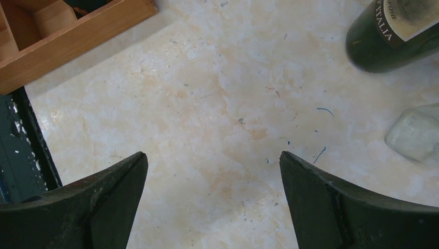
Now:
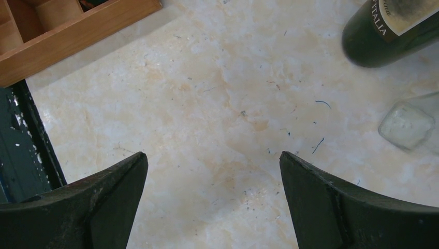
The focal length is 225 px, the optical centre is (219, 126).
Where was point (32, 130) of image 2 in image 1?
[31, 137]
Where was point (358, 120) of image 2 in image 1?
[363, 128]
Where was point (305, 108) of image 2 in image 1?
[305, 116]
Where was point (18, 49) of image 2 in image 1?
[14, 57]
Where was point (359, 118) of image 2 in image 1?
[364, 126]
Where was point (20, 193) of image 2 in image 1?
[20, 199]
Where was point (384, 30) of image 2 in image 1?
[389, 35]
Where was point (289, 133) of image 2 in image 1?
[288, 142]
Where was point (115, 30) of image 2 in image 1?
[110, 36]
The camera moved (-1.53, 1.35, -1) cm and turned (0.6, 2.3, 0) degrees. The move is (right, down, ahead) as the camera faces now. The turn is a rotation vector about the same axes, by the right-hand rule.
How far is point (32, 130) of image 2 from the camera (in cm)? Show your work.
In image 1: (31, 137)
Lens distortion: small
Corrected for the turn = (31, 137) rotated by (-0.6, -2.3, 0) degrees = (15, 140)
Disparity in x = 15 - 32 = -17 px
Pixels from centre = 15 - 219 = -204 px
Depth = (focal length * move right - pixels from centre * move ahead) / disparity = (225 * (-1.53) - (-204) * (-1)) / (-17) = (-344.25 - 204) / (-17) = -548.25 / (-17) = 32.2 cm
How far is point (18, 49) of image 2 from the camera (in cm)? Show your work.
In image 1: (14, 57)
Lens distortion: small
Corrected for the turn = (14, 57) rotated by (-0.6, -2.3, 0) degrees = (-2, 57)
Disparity in x = -2 - 18 = -20 px
Pixels from centre = -2 - 219 = -221 px
Depth = (focal length * move right - pixels from centre * move ahead) / disparity = (225 * (-1.53) - (-221) * (-1)) / (-20) = (-344.25 - 221) / (-20) = -565.25 / (-20) = 28.3 cm
